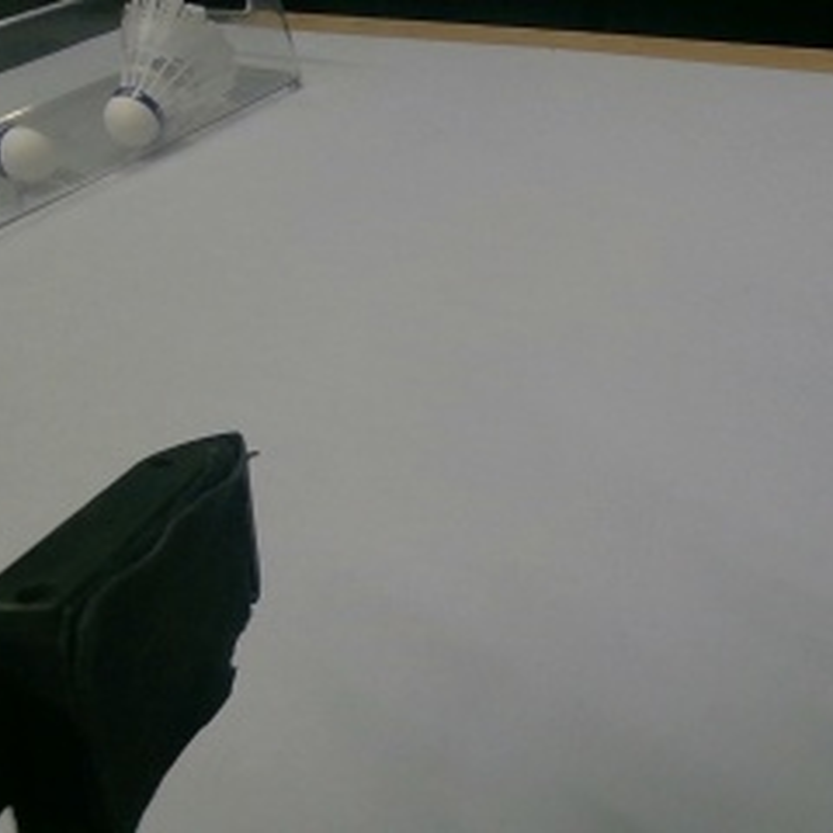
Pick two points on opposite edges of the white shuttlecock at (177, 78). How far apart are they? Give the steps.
Actual size ~ 5.5 cm
Edge pixels: (123, 68), (229, 88)
Size in pixels = sqrt((229 - 123)**2 + (88 - 68)**2) = 108 px
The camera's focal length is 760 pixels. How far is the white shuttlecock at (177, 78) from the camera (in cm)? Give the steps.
Depth = focal length * actual size / size in pixels = 760 * 5.5 / 108 = 38.7 cm
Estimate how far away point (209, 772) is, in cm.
14.9
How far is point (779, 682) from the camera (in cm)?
15.0
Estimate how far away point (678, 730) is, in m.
0.14
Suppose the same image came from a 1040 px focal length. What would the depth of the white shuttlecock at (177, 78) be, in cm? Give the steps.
Depth = focal length * actual size / size in pixels = 1040 * 5.5 / 108 = 53.0 cm
